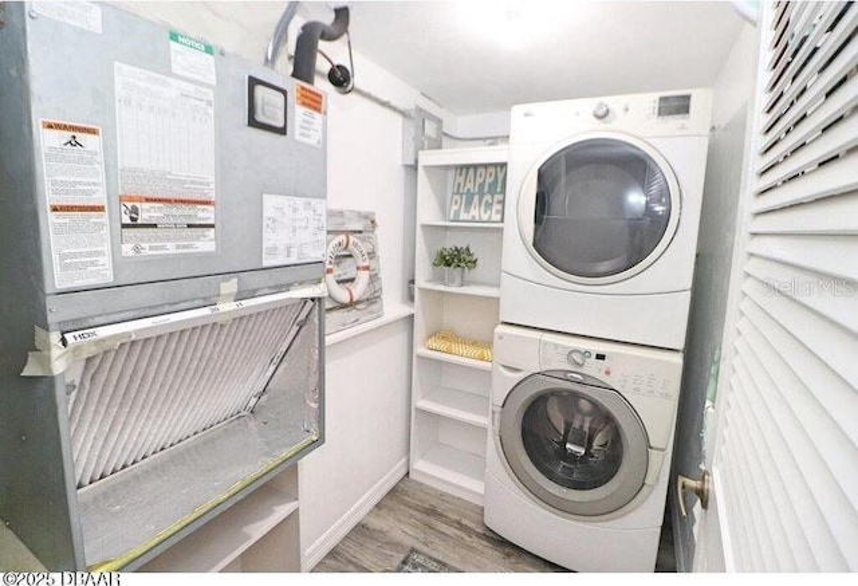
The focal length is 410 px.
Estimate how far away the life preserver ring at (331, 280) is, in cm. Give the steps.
Opposite edges: (346, 234), (348, 305)
Real size ≈ 32.7 cm
Size in the image = sqrt((348 - 346)^2 + (305 - 234)^2) = 71 px
Distance = focal length * real size / size in the image = 410 * 32.7 / 71 = 188.8 cm
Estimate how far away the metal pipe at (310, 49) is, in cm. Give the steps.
Opposite edges: (344, 6), (296, 79)
Real size ≈ 25.5 cm
Size in the image = sqrt((344 - 296)^2 + (79 - 6)^2) = 87 px
Distance = focal length * real size / size in the image = 410 * 25.5 / 87 = 120.2 cm
